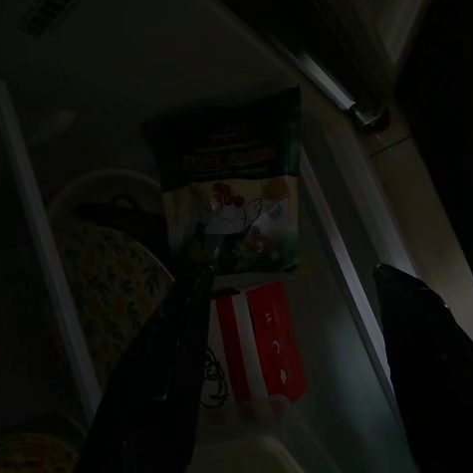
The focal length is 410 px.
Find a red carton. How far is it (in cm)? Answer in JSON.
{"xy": [262, 343], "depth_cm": 32.1}
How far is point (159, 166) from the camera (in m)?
0.347
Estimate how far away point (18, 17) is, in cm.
20.3
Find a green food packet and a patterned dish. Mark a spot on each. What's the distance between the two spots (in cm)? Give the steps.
Green food packet: at (238, 193), depth ≈ 33.1 cm
Patterned dish: at (118, 284), depth ≈ 31.6 cm
Difference across the image ≈ 11.7 cm
Depth difference = 33.1 - 31.6 = 1.5 cm
Distance = √(difference across the image² + depth difference²) = √(11.7² + 1.5²) = 11.8 cm
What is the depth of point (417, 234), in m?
0.698
